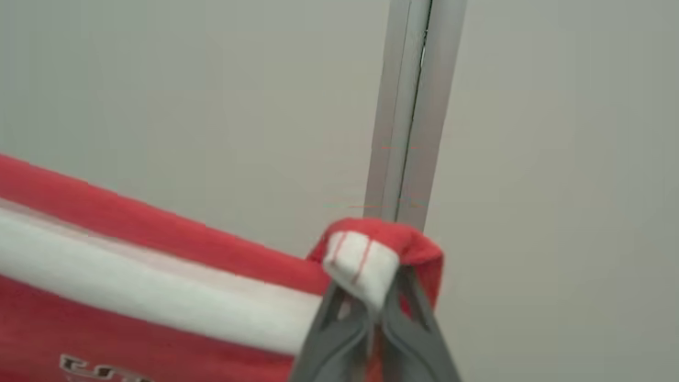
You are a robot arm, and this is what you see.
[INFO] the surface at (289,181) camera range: 501mm
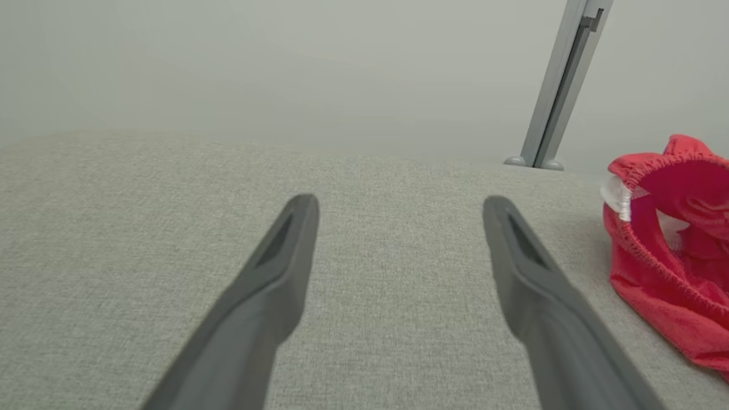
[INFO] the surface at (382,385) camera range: 223mm
